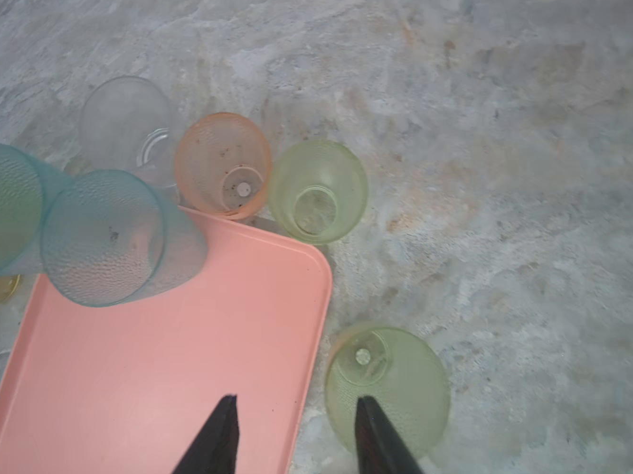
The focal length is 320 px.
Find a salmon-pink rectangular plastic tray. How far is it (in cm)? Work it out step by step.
Pixel: (117, 379)
Endpoints: (13, 348), (300, 417)
Size in pixels = √((300 − 13)² + (417 − 348)²) = 295 px
Real size ≈ 27.1 cm
Distance = focal length × real size ÷ size in pixels = 320 × 27.1 ÷ 295 = 29.4 cm
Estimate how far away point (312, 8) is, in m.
0.340
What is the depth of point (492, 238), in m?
0.302
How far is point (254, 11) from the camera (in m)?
0.342
